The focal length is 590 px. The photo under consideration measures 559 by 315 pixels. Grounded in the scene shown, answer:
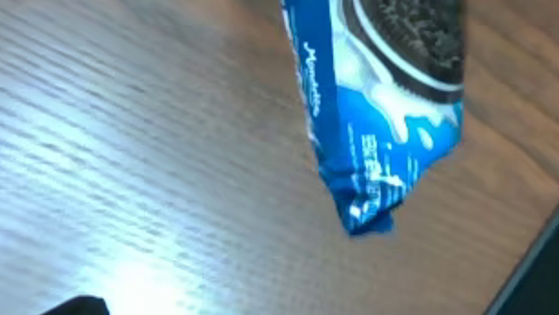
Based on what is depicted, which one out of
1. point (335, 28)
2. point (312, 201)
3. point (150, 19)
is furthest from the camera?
point (312, 201)

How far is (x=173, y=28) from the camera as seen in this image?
0.176m

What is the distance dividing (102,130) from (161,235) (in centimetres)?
3.8

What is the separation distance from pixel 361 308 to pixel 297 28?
10.8 cm

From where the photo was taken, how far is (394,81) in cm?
14.1

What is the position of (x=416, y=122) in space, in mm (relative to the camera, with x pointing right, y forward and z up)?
(34, 144, 9)

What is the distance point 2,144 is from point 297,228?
9.0cm

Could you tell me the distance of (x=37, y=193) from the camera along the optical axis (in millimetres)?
190

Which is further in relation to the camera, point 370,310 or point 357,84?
point 370,310

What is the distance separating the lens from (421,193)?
19.8cm

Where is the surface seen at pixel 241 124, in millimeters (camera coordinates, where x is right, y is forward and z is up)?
(-11, 186, 10)

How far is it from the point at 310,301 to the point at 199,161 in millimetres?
63

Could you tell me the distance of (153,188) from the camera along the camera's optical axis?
0.629 ft

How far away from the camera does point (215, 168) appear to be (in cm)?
19.1

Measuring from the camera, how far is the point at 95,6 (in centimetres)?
17.3

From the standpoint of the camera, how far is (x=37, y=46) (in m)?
0.176

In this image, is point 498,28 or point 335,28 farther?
point 498,28

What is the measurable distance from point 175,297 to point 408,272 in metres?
0.079

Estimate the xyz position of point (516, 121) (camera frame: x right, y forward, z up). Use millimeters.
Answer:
(80, 191, 12)

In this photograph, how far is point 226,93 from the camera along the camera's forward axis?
0.600 ft

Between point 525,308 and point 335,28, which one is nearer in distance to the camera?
point 335,28

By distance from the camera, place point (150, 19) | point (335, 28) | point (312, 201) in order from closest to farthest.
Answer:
point (335, 28) < point (150, 19) < point (312, 201)
